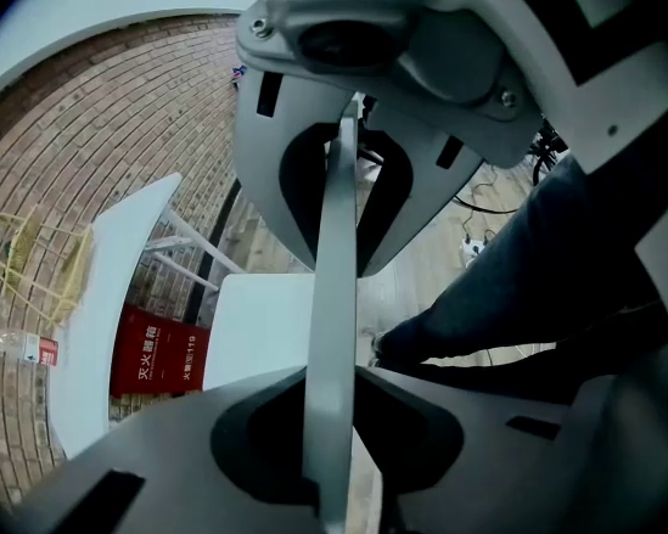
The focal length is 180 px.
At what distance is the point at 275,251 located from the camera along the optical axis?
3.625 ft

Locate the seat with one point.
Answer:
(262,326)

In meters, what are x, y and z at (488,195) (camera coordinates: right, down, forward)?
(1.171, -0.558, 1.122)

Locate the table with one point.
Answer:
(105, 314)

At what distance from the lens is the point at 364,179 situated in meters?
1.338

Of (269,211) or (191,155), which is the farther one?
(191,155)

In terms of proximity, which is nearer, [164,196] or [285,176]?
[285,176]

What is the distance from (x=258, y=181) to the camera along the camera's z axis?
0.073 m

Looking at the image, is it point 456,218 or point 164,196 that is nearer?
point 164,196

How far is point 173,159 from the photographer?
30.08 inches

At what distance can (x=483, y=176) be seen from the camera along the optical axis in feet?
4.002

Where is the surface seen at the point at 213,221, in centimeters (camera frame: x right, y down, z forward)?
(-86.1, -33.2, 116.5)

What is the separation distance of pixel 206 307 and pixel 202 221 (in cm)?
56.4

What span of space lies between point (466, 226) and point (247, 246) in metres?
1.425

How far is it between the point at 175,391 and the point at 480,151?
1.077 meters

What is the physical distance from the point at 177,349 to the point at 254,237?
2.649 ft

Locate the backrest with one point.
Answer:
[331,326]

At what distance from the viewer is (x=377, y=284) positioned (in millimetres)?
934

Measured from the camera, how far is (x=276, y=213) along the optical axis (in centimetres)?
8.5

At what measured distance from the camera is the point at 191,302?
3.119 ft
